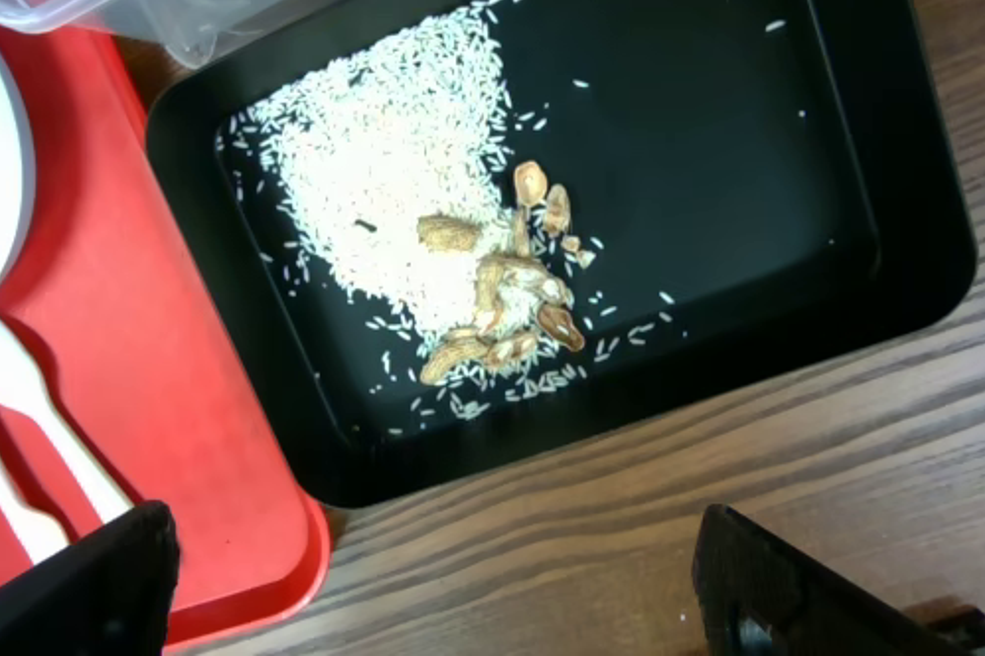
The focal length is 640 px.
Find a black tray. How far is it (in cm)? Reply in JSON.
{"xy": [776, 212], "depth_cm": 25.9}
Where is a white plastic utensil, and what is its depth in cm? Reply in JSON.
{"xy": [2, 366], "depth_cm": 30.9}
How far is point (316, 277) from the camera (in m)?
0.287
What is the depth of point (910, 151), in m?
0.227
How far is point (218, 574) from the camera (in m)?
0.326
